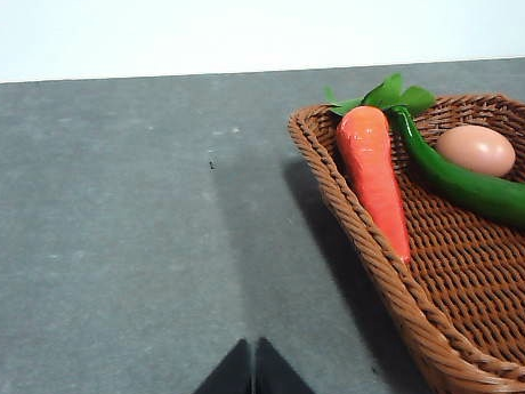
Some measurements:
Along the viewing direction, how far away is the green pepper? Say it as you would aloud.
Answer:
three hundred fifty-six millimetres
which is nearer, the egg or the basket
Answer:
the basket
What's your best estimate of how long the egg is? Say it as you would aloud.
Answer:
fifty-eight millimetres
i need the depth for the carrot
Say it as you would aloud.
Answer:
three hundred fifty millimetres
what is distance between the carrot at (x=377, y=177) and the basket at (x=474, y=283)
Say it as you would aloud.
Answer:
ninety-one millimetres
